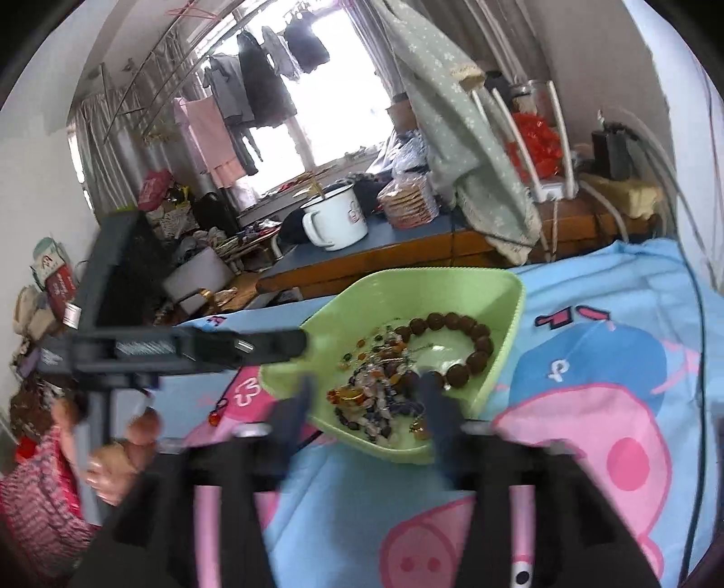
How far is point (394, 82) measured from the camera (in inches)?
45.62

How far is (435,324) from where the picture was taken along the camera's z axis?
24.4cm

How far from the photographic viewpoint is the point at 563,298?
0.695ft

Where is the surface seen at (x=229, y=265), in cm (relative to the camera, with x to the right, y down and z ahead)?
(-101.5, -32.3, 188.6)

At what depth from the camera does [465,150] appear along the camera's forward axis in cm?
26.9

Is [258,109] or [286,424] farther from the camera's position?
[258,109]

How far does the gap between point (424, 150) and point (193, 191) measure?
99.96 inches

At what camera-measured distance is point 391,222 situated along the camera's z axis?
1.372 feet

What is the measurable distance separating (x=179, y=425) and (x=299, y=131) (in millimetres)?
2067

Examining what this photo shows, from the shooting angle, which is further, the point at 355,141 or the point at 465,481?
the point at 355,141

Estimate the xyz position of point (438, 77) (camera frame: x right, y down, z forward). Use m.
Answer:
(0.081, -0.255, 0.219)

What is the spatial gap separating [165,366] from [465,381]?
0.180 metres

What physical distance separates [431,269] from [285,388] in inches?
6.52

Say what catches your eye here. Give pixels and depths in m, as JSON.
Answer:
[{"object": "red bead charm", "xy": [216, 414], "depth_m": 0.255}]

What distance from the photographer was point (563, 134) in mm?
228

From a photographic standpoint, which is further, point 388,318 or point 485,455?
point 388,318

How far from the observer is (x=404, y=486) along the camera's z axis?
0.455 feet

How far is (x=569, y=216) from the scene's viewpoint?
257 mm
